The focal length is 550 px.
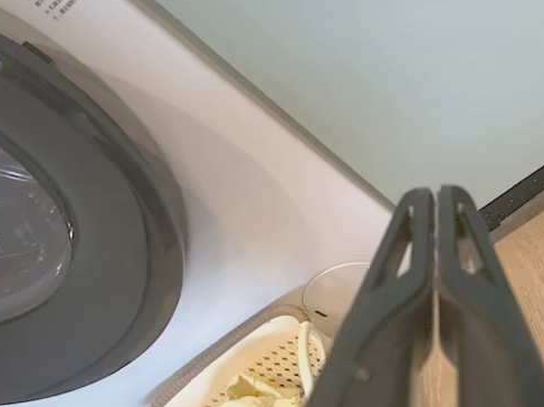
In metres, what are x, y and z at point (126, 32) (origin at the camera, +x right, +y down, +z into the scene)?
(-0.105, -0.127, 0.438)

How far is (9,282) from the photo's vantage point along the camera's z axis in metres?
0.660

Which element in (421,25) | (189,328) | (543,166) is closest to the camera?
(421,25)

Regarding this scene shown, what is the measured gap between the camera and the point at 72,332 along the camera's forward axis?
2.133 feet

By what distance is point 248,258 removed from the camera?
0.608 metres

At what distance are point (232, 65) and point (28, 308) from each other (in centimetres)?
36.1

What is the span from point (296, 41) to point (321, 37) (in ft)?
0.065

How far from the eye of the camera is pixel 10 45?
1.394 ft

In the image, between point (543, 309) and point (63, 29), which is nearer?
point (63, 29)

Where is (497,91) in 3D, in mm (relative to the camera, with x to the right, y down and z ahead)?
(205, -101, 472)

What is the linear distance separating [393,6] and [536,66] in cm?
15.1

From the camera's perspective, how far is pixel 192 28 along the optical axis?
43.6cm

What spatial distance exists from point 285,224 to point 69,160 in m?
0.197

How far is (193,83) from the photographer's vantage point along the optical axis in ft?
1.531

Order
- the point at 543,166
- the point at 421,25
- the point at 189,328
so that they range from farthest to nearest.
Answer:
the point at 189,328, the point at 543,166, the point at 421,25

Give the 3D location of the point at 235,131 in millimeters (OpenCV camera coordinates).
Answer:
(-30, -62, 499)

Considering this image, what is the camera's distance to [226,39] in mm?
442

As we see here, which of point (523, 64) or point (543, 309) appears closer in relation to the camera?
point (523, 64)

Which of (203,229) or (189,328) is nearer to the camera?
(203,229)

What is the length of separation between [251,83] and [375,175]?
0.153m

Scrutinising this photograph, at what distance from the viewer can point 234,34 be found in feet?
1.436

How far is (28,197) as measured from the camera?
57.6cm

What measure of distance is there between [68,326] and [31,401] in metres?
0.173
